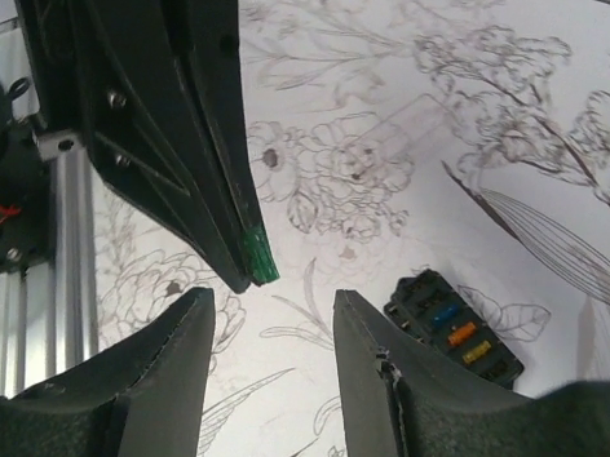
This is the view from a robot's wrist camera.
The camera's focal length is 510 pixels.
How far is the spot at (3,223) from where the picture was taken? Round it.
Along the camera's viewing axis, the spot at (3,223) is 0.50m out.

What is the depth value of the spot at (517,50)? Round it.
The distance from the camera to the spot at (517,50) is 0.50m.

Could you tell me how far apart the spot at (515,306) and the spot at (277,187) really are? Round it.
distance from the spot at (515,306) to the spot at (277,187) is roughly 0.22m

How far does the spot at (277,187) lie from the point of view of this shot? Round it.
The camera sees the spot at (277,187) at a depth of 0.47m.

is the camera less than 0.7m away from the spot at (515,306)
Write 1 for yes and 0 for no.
1

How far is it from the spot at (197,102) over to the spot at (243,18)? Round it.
Taking depth into account, the spot at (197,102) and the spot at (243,18) are 0.49m apart.

